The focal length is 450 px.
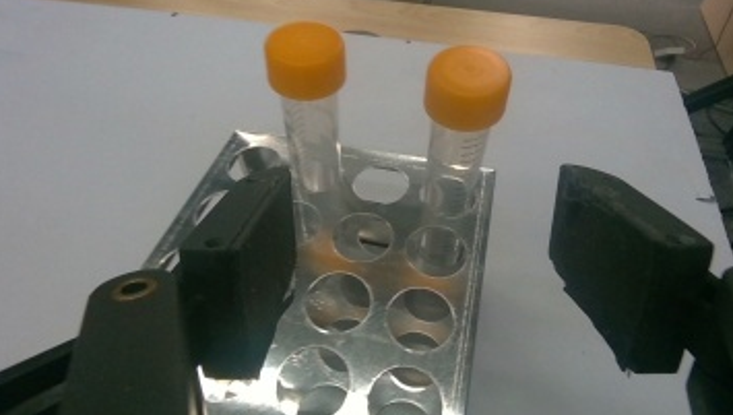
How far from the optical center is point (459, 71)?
107mm

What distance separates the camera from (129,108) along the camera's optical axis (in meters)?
0.31

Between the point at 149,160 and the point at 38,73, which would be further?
the point at 38,73

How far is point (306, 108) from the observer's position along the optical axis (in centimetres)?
12.3

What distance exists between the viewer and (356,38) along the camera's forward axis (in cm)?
35.4

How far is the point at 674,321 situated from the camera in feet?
0.23

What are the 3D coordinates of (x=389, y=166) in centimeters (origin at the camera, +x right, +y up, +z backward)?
(0.8, 1.5, -16.1)

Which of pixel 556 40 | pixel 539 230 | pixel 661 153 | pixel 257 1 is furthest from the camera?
pixel 257 1

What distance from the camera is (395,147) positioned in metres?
0.27

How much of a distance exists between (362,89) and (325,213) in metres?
0.18

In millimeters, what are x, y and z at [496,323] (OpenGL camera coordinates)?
(59, -52, -201)

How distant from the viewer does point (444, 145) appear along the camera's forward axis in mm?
120

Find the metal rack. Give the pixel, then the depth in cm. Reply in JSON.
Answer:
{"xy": [362, 368], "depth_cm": 11.5}

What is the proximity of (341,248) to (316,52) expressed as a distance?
0.06 m

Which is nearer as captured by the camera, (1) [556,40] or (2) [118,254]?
(2) [118,254]

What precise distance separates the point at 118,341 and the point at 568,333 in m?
0.19

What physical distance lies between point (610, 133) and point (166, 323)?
0.29 m

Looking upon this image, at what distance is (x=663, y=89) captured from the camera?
301 millimetres
